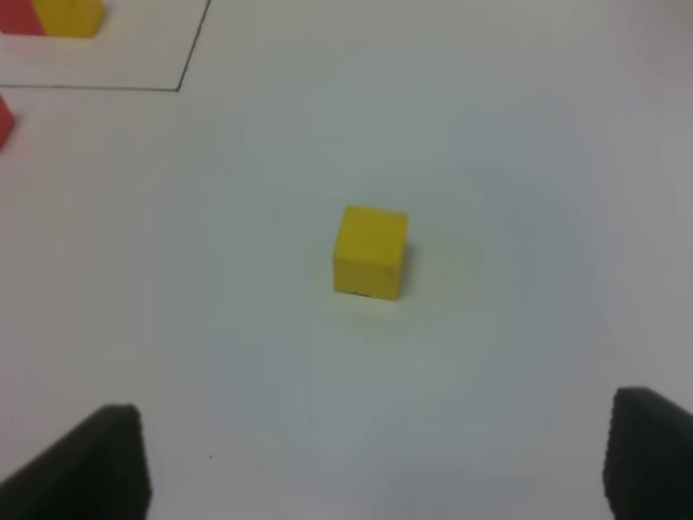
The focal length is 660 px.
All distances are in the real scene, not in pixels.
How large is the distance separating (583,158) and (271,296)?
0.256 m

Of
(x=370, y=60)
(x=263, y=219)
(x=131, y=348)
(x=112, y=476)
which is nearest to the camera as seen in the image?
(x=112, y=476)

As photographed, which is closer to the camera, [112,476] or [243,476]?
[112,476]

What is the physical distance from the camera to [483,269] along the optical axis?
43.2 cm

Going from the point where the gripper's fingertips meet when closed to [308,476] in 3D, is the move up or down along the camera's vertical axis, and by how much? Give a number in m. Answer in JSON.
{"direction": "down", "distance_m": 0.083}

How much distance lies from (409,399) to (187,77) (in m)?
0.332

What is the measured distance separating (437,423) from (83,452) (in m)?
0.291

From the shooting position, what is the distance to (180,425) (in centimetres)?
36.5

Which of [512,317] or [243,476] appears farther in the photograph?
[512,317]

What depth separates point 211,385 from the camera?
380 mm

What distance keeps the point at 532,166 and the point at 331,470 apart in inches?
10.63

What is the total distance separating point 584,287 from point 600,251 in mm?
34

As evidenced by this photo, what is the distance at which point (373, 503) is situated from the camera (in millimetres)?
341

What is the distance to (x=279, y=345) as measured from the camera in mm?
396

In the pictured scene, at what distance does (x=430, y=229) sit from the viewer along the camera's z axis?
17.80 inches

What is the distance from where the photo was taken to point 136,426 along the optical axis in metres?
0.115

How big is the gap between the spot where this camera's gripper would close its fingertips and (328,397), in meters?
0.261

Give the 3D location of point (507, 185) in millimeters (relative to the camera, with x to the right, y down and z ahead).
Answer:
(114, -54, 477)

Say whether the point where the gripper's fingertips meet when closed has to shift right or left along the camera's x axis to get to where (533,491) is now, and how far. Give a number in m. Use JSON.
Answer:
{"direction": "right", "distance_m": 0.093}

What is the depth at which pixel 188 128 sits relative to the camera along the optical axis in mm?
510

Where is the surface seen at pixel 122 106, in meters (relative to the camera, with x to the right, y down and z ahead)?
(-0.178, -0.121, 0.523)

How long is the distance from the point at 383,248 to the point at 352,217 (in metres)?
0.030

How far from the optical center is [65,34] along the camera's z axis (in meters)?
0.570

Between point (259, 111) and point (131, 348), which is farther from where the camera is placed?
point (259, 111)

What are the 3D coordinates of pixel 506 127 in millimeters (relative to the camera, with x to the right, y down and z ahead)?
(122, -104, 515)

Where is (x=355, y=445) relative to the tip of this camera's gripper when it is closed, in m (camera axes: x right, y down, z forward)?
(0.001, 0.071, 0.239)

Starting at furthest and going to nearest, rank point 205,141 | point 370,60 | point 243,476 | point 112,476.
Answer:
point 370,60 → point 205,141 → point 243,476 → point 112,476
